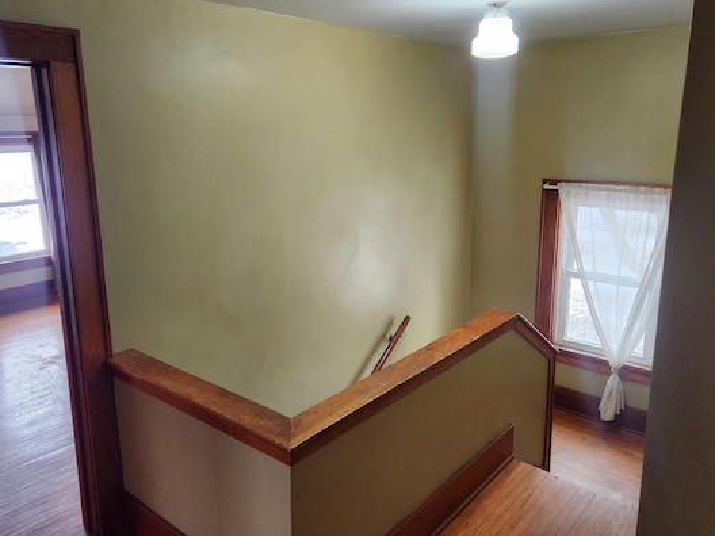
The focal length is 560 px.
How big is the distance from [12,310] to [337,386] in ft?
14.4

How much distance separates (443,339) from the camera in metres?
2.64

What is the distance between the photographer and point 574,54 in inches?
159

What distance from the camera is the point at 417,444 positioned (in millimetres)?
2366

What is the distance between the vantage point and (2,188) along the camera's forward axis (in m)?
6.01

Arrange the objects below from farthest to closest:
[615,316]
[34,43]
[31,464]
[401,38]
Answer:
[615,316]
[401,38]
[31,464]
[34,43]

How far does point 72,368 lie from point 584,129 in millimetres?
3646

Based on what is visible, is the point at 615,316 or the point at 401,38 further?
the point at 615,316

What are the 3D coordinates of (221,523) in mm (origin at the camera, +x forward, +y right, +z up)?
(2027, -495, -924)

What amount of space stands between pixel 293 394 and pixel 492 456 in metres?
1.13

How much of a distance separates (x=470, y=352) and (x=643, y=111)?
92.6 inches

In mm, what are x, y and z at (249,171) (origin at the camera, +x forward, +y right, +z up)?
(2729, -534, 479)

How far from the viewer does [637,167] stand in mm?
3938

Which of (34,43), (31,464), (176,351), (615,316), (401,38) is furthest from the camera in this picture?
(615,316)

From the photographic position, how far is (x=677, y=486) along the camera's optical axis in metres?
1.05

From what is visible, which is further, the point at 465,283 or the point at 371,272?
the point at 465,283

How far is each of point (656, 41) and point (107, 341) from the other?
12.3 feet

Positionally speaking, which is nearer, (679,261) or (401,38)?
(679,261)

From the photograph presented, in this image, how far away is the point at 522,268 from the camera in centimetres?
461

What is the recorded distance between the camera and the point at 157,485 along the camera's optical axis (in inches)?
89.3

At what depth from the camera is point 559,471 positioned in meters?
3.95

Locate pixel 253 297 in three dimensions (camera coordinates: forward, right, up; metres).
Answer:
(2.86, -0.54, -0.15)

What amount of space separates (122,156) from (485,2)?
173cm
